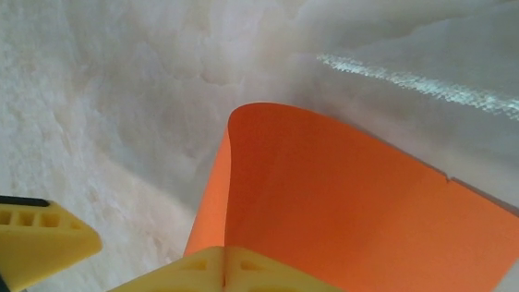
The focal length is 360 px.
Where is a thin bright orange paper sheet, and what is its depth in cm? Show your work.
Pixel: (307, 192)
Opposite edges: (213, 166), (494, 287)
Size in pixels = √((494 - 213)² + (287 - 166)²) = 306 px
Physical size ≈ 11.8 cm
Depth = focal length · physical size / size in pixels = 360 · 11.8 / 306 = 13.9 cm
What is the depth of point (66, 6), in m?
0.296
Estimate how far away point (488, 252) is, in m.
0.104
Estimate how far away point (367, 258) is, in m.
0.130
